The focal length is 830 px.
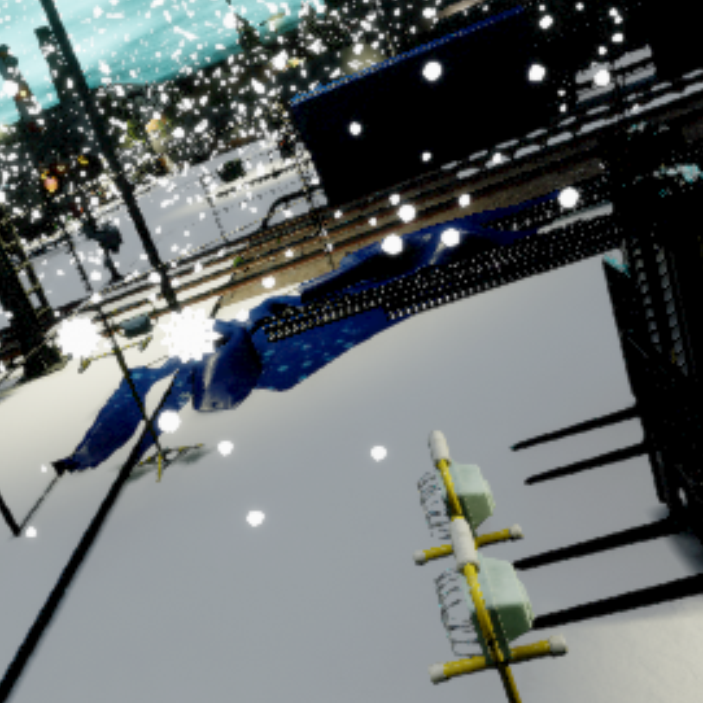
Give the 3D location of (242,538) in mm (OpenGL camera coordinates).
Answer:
(-971, -1658, -7057)

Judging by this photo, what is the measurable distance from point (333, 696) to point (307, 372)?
628 centimetres

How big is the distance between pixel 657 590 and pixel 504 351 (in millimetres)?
4701

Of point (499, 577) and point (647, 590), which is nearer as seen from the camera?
point (499, 577)

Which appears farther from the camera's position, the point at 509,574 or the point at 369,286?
the point at 369,286

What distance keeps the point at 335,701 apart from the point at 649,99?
19.1m

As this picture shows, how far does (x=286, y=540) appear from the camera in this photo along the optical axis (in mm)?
6769

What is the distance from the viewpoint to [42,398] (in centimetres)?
1414

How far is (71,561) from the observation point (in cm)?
744

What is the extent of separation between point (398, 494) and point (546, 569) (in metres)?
1.81

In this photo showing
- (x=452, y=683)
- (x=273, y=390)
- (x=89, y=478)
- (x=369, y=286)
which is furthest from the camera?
(x=369, y=286)

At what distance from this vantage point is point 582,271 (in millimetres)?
11097

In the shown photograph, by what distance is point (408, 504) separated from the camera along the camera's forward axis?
22.1 feet

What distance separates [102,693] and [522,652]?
153 inches

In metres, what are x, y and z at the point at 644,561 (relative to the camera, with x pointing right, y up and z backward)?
(1.74, -1.30, -5.17)

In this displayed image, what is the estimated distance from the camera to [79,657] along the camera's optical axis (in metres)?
6.01

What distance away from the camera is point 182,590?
21.4ft

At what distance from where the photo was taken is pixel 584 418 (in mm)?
7206

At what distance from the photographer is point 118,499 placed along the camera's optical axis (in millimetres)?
8871

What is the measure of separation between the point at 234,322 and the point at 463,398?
6636mm

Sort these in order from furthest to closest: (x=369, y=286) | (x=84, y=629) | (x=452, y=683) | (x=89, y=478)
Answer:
(x=369, y=286) → (x=89, y=478) → (x=84, y=629) → (x=452, y=683)

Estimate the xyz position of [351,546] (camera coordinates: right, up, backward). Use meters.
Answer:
(-0.02, -1.54, -6.39)

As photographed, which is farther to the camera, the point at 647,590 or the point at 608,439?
the point at 608,439
